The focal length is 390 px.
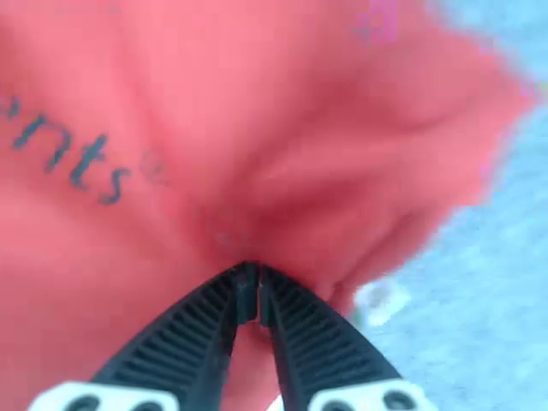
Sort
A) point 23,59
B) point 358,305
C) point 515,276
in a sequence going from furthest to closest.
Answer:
1. point 515,276
2. point 358,305
3. point 23,59

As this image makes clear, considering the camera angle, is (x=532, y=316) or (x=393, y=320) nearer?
(x=393, y=320)

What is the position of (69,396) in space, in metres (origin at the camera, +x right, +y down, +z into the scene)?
(-0.039, 0.035, 0.071)

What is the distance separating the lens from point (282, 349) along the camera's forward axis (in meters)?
0.093

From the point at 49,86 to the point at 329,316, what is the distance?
5.15 inches

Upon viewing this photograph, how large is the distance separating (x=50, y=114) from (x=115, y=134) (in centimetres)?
2.4

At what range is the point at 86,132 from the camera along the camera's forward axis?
149 mm

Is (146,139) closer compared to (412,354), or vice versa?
(146,139)

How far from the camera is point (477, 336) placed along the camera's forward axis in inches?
9.36

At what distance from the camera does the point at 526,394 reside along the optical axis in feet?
0.837

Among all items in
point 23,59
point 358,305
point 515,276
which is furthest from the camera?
point 515,276

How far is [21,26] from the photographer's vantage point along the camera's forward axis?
0.139 m

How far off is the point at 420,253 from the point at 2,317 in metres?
0.197

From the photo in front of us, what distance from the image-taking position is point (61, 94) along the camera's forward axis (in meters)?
0.146

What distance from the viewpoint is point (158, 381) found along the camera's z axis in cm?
8.0

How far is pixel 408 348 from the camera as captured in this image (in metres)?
0.226

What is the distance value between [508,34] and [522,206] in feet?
0.323

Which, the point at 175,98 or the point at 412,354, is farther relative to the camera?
the point at 412,354

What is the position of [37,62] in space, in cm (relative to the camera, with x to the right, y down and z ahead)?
(-9.0, -5.3, 14.2)

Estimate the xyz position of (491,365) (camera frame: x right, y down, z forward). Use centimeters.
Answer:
(13.2, 10.1, 24.4)

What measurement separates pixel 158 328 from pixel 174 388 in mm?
20

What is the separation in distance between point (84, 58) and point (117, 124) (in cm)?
2.6

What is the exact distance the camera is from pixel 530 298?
245 mm
